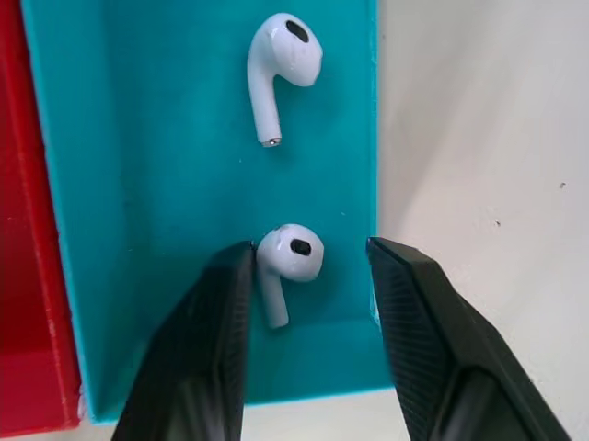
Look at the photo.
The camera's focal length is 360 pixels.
Operator: Is the earbud near <286, 257> nearer than 20 cm to the camera or not? True or false?
Robot: true
